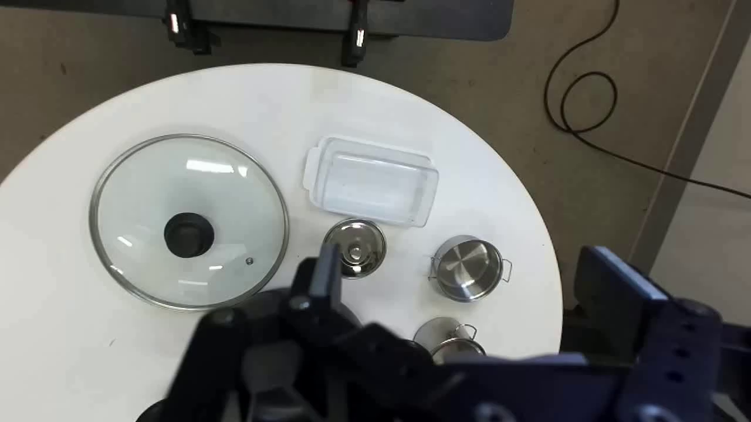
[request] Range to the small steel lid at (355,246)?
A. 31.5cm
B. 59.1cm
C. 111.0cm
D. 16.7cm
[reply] B
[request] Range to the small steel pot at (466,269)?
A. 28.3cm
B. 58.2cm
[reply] B
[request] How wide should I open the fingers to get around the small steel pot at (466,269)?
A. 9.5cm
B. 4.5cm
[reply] A
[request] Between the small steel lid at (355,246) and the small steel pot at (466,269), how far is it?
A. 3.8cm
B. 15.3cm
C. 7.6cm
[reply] B
